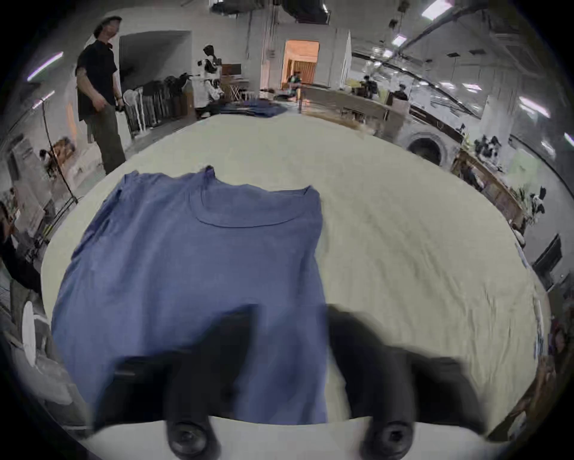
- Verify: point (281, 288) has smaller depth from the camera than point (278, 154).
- Yes
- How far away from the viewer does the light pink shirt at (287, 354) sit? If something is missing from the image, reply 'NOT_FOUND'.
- NOT_FOUND
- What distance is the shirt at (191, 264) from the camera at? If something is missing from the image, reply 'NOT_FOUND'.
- Roughly 16.5 cm from the viewpoint.
